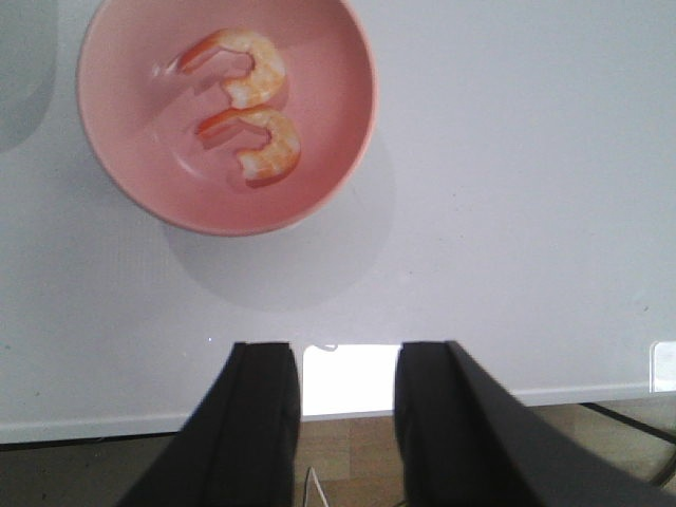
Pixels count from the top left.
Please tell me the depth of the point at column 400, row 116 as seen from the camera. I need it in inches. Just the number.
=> 12.5
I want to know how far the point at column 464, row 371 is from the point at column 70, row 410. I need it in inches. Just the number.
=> 10.3
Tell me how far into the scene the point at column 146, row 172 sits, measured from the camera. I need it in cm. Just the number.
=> 25.8
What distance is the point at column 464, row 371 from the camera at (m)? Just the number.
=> 0.096
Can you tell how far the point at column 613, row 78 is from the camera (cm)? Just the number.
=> 33.9
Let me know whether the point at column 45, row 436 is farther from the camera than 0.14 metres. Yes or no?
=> Yes
